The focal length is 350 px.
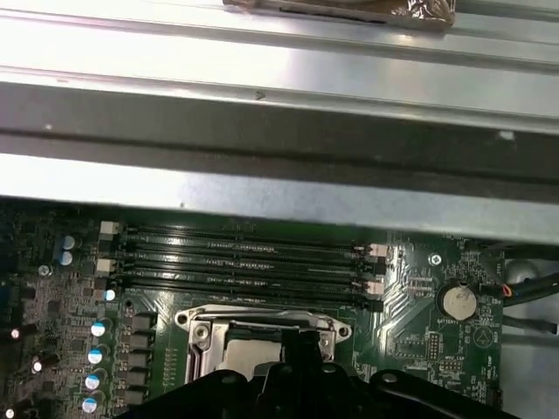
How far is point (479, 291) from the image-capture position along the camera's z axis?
0.678ft

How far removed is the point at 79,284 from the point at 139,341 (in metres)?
0.049

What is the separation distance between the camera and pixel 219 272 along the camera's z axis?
0.201m

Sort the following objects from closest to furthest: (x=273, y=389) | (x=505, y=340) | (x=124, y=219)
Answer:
(x=273, y=389) → (x=124, y=219) → (x=505, y=340)

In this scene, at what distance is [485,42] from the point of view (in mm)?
240

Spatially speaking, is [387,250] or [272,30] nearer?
[387,250]

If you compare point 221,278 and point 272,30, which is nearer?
point 221,278

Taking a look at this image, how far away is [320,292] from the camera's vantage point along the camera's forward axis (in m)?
0.202

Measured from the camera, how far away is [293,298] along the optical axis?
0.201 metres

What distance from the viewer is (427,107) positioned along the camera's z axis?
0.238 meters

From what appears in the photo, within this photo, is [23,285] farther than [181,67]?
No

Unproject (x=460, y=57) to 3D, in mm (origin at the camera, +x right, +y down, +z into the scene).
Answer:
(128, -109, 240)

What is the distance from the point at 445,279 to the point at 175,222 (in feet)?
0.532

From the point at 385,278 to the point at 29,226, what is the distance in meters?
0.212

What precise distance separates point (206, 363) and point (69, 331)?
0.269 ft

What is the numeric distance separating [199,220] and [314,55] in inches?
5.48

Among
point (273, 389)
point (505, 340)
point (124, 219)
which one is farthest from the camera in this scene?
point (505, 340)

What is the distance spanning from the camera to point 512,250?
8.66 inches

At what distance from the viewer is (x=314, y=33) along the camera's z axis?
0.782 ft

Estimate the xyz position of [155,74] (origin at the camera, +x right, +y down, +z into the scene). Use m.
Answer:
(-0.082, -0.094, 0.232)

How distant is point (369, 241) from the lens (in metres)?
0.194

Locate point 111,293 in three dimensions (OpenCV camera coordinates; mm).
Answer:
(-92, 45, 191)
